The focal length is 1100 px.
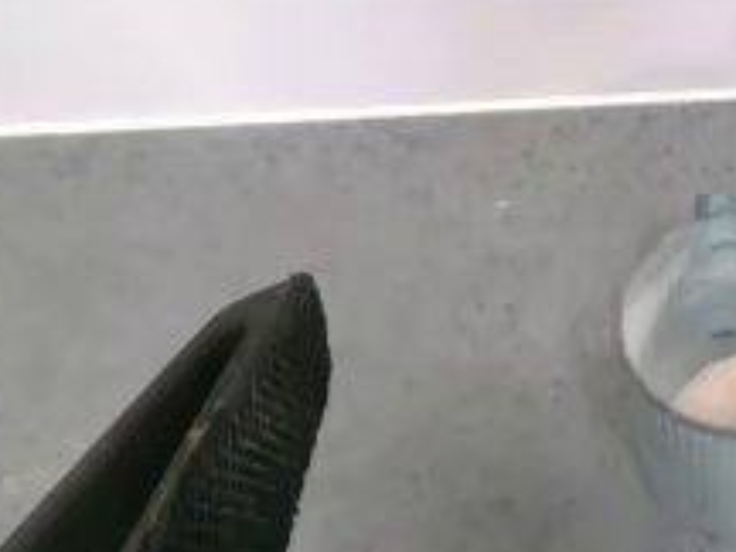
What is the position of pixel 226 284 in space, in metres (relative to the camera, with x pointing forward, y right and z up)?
(0.531, -0.060, -0.005)

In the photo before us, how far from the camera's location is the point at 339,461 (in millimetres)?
464

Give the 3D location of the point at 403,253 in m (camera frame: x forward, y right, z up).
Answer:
(0.518, 0.019, 0.010)

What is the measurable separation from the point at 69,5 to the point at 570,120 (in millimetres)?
232

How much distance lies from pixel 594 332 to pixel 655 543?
10.1 cm

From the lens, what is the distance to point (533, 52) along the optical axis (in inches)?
20.79

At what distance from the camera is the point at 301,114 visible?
22.89 inches

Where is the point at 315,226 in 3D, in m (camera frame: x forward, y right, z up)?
(0.539, -0.021, 0.022)

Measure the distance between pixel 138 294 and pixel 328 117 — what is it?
0.417 feet

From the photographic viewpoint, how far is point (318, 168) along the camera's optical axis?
55.9 centimetres

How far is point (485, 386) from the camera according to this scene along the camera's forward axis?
467 mm

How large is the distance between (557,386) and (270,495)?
14.31 inches

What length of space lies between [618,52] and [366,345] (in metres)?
0.182

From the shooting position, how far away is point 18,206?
23.15 inches

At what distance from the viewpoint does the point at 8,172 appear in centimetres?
60.4

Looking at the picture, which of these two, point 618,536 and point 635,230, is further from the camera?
point 635,230

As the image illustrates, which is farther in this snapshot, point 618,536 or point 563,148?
point 563,148

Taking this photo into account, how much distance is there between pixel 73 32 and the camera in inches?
22.16

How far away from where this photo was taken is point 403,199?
1.761ft

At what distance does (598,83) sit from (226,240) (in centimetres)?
19.2
